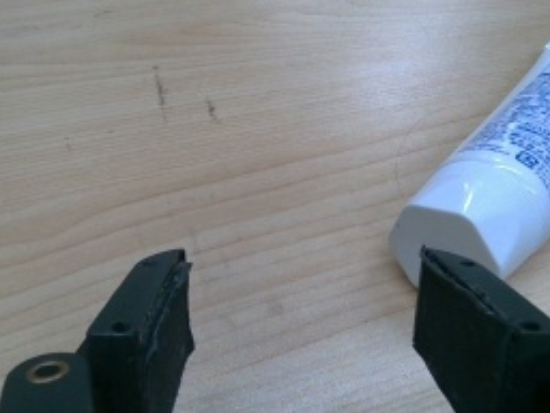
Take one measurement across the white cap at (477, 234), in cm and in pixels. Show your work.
Physical size ≈ 3.4 cm
Edges: (427, 185), (513, 270)
Size in the image = sqrt((513 - 427)^2 + (270 - 185)^2) = 121 px
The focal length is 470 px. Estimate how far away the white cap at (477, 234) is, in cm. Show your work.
Distance = focal length * physical size / size in the image = 470 * 3.4 / 121 = 13.2 cm
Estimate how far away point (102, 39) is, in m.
0.24
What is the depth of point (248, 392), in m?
0.14
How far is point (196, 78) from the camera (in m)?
0.22
